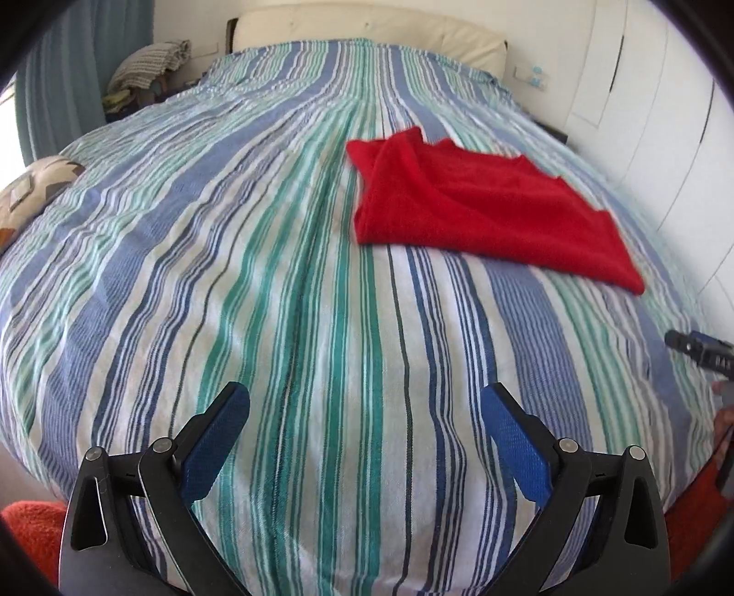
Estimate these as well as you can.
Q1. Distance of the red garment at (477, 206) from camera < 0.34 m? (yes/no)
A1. Yes

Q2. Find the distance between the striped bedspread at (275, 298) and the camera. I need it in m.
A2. About 0.165 m from the camera.

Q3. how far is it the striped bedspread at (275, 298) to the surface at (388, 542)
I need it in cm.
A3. About 14.6 cm, straight-line.

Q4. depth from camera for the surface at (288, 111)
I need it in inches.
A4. Its depth is about 18.3 in.

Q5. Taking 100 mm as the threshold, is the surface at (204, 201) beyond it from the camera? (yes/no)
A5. Yes

